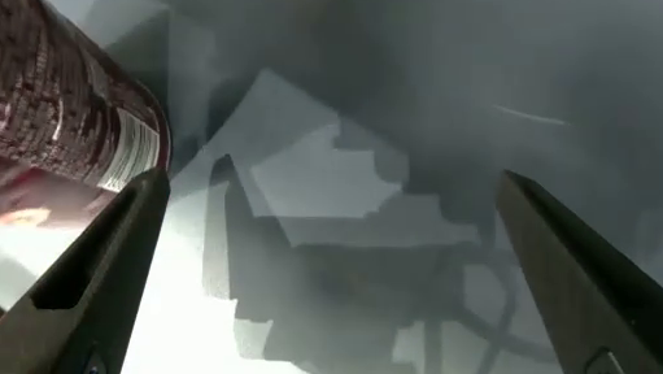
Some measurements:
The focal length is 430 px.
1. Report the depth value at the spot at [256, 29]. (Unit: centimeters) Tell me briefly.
The spot at [256, 29] has a depth from the camera of 20.5 cm.
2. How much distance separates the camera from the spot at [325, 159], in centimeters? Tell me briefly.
The spot at [325, 159] has a depth from the camera of 19.6 cm.
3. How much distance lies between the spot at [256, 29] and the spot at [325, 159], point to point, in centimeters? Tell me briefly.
The Euclidean distance from the spot at [256, 29] to the spot at [325, 159] measures 7.3 cm.
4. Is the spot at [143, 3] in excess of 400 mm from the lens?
no
